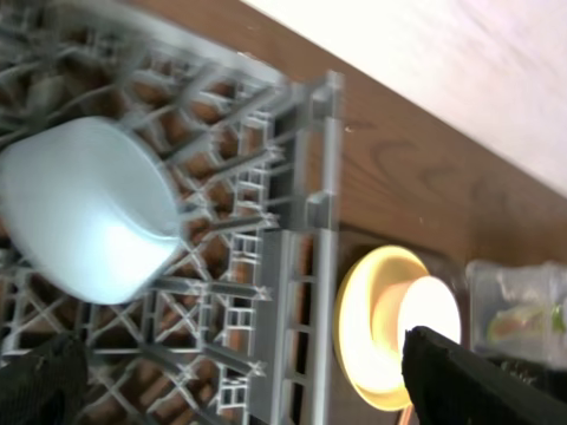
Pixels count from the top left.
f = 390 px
1. What's the horizontal offset of the yellow plate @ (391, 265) from the tool tip in this view?
18.4 cm right
2. Forward gap along the gripper's pointing direction between gripper tips and the yellow plate?
32.2 cm
